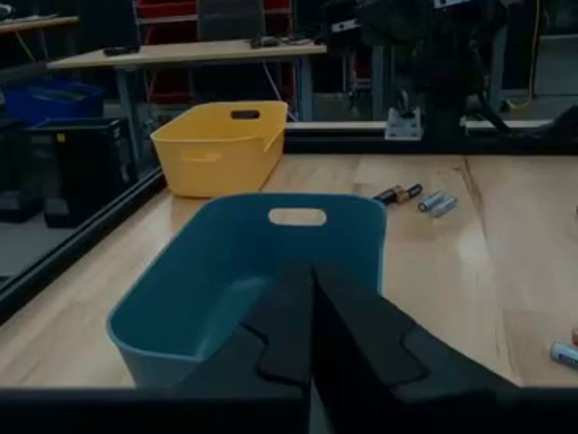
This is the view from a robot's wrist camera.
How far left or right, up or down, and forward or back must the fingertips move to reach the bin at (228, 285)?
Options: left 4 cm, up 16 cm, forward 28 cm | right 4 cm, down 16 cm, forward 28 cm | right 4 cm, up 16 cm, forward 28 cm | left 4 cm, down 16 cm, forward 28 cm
left 4 cm, down 16 cm, forward 28 cm

